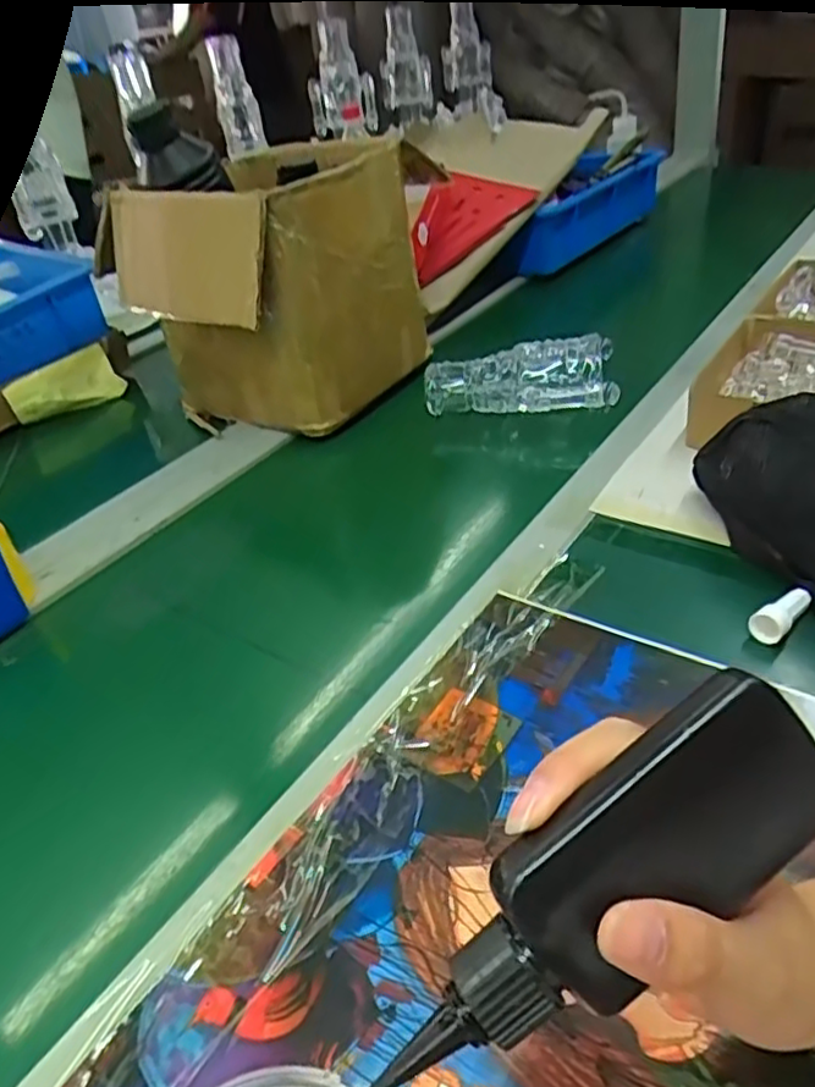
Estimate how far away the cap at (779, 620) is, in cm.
48.1
